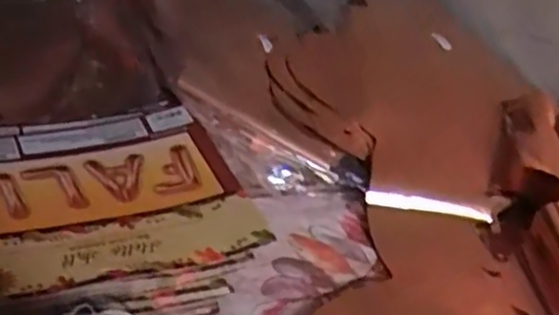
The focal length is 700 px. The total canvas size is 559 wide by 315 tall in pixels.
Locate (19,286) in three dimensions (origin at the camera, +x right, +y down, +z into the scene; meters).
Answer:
(-0.142, 0.071, 0.371)

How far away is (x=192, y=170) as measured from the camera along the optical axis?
48.7cm

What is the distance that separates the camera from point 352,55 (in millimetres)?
704

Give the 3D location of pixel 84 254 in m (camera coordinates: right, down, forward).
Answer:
(-0.113, 0.056, 0.400)

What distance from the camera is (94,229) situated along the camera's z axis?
0.422 metres

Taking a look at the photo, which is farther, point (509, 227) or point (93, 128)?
point (509, 227)

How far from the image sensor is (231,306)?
44.8 centimetres

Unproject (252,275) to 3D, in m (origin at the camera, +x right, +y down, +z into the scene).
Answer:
(-0.018, 0.081, 0.477)

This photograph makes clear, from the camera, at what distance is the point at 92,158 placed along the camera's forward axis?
0.479 m

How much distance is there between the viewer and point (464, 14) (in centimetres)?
79.7

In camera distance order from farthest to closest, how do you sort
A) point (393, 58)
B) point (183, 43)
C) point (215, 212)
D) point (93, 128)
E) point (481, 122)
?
point (481, 122) → point (393, 58) → point (183, 43) → point (93, 128) → point (215, 212)

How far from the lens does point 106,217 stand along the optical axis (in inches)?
17.06

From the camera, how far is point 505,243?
1.799 ft

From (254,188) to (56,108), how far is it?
0.576ft

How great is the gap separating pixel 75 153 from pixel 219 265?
0.137 m

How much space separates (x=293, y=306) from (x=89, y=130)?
7.60 inches

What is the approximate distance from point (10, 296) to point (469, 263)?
1.067ft

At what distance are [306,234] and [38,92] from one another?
24.0cm

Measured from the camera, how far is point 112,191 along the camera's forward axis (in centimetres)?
45.0

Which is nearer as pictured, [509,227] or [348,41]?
[509,227]

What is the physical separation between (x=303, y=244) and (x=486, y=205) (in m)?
0.160

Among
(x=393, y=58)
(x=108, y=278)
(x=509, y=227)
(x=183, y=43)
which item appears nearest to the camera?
(x=108, y=278)

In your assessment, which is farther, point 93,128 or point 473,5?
point 473,5
